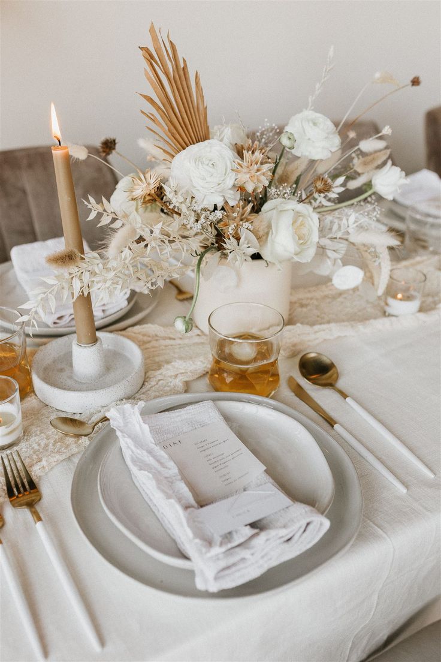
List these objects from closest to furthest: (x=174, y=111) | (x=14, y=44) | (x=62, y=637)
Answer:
(x=62, y=637) → (x=174, y=111) → (x=14, y=44)

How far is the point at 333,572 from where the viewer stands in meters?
0.57

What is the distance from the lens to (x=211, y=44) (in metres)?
1.75

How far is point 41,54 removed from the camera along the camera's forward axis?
60.3 inches

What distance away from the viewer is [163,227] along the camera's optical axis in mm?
797

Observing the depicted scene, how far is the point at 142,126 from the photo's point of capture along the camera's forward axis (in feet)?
5.81

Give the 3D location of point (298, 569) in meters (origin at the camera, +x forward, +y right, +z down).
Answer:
(0.54, 0.08, 0.23)

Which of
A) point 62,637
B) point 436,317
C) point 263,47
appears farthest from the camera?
point 263,47

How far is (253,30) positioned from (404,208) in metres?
0.85

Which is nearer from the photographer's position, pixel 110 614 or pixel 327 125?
pixel 110 614

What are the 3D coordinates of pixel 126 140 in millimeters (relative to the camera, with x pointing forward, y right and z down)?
(1766, -296, -601)

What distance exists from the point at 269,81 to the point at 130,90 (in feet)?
1.69

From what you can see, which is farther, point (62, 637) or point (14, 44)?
point (14, 44)

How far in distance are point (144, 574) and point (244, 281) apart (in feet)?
1.66

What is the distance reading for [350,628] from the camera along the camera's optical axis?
65 centimetres

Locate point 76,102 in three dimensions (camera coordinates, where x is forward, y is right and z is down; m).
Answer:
(1.64, -0.42, -0.67)

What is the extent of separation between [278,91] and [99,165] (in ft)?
2.74

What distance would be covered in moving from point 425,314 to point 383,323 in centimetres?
9

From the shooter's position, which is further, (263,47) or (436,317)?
(263,47)

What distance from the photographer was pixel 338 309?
43.6 inches

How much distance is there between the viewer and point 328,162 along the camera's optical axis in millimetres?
939

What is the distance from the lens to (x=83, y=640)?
499mm

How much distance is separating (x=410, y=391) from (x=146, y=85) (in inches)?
51.0
